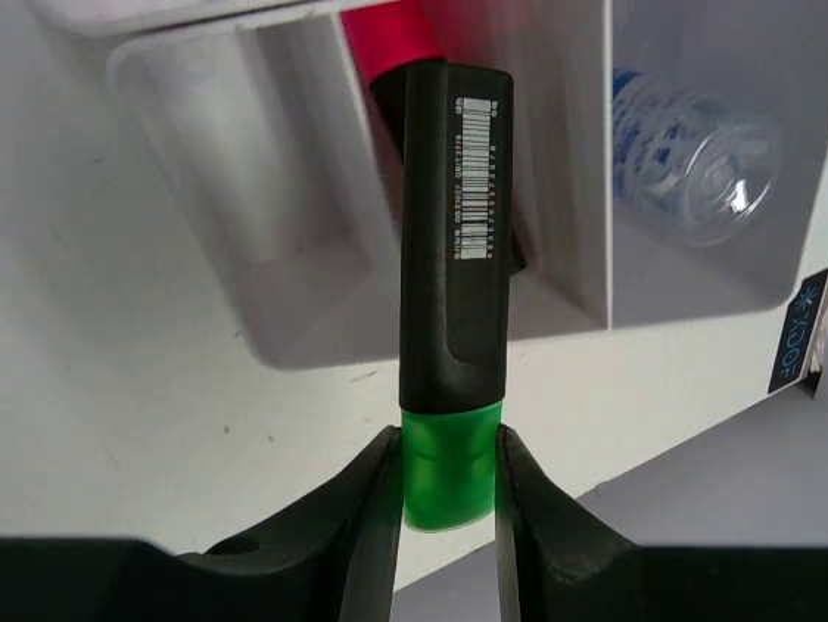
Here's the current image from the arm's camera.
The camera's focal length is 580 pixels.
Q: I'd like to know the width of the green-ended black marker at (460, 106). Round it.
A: approximately 2 cm
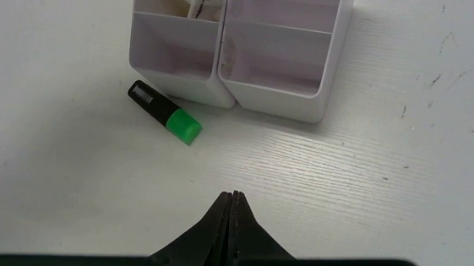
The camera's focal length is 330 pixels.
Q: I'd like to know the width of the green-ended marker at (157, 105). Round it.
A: approximately 3 cm
